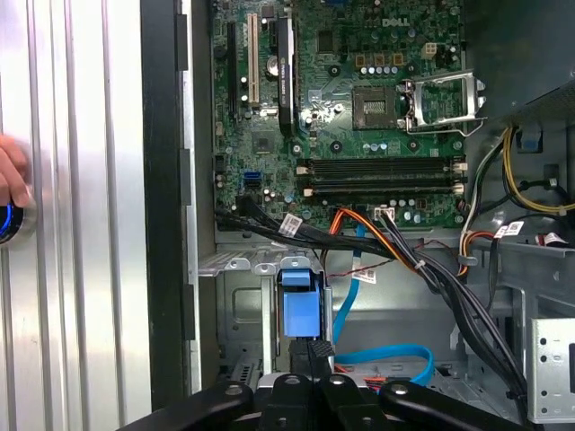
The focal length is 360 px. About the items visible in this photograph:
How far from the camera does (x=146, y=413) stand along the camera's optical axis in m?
0.377

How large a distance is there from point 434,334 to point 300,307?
222 millimetres

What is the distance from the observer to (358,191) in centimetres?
33.9

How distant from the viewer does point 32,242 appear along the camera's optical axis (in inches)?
14.75

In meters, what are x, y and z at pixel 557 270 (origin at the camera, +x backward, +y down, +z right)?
(-0.226, 0.033, 0.175)

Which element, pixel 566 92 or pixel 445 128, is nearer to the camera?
pixel 566 92

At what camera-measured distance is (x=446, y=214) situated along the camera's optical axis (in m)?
0.347

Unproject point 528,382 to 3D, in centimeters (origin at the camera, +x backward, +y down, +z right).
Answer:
(-20.7, 9.6, 14.3)

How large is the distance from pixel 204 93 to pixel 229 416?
279 millimetres

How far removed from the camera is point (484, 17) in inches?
12.50

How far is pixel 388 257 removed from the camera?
0.301 m

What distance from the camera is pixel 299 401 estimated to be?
0.100 metres

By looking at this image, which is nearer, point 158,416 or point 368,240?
point 158,416

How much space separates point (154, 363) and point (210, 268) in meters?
0.060

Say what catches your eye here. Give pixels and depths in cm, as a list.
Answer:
- disk (298, 310): 21.1 cm

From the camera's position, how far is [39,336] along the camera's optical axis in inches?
14.76

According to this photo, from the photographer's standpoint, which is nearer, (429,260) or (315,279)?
(315,279)

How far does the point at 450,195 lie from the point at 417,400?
0.927 ft
